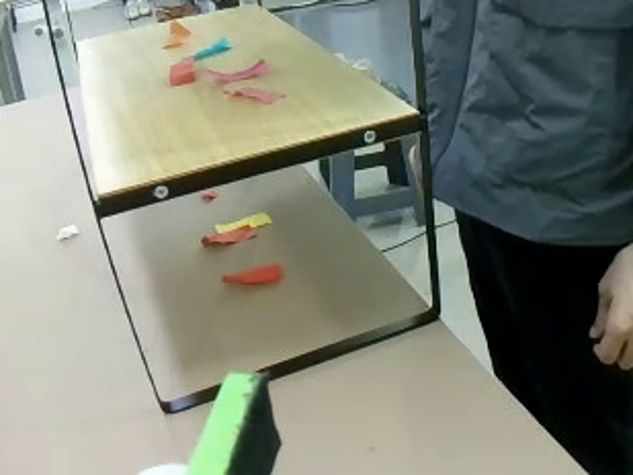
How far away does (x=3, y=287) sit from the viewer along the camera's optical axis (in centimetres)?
64.6

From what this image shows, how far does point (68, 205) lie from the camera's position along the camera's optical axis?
772mm

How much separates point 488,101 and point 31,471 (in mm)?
474

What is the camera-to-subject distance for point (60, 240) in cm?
70.9

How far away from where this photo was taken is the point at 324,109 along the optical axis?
47.2cm

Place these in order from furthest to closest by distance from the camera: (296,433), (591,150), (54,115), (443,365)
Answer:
1. (54,115)
2. (591,150)
3. (443,365)
4. (296,433)

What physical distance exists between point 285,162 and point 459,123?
303mm

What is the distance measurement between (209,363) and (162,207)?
0.26 meters

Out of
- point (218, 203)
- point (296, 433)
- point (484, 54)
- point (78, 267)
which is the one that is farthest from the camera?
point (218, 203)

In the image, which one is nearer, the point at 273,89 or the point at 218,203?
the point at 273,89

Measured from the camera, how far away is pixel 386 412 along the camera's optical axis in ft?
1.51

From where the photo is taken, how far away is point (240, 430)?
4.88 inches

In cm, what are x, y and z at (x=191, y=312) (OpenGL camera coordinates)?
(-10.0, -6.0, -58.2)

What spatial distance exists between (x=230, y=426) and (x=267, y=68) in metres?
0.47

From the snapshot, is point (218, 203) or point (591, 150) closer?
point (591, 150)

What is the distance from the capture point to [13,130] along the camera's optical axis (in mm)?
1011

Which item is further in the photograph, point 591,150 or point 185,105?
point 591,150

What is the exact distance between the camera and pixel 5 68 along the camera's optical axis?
258.2cm

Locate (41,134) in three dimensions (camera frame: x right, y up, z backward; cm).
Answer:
(-38.4, 13.5, -97.4)

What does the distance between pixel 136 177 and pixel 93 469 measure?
0.618ft

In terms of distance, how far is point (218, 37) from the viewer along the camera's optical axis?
66.1 centimetres

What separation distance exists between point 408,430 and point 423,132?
187mm

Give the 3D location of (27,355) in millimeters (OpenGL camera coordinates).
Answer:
(-231, -95, -554)
